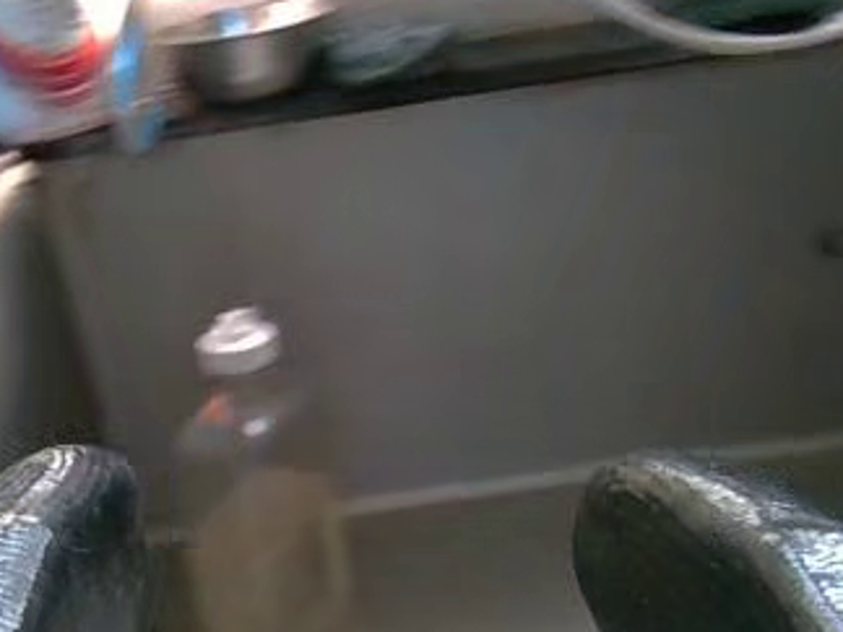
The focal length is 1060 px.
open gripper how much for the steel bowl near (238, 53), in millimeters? About 68 millimeters, judging by the image.
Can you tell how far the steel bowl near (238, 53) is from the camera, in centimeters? Roughly 47.0 centimeters from the viewpoint.
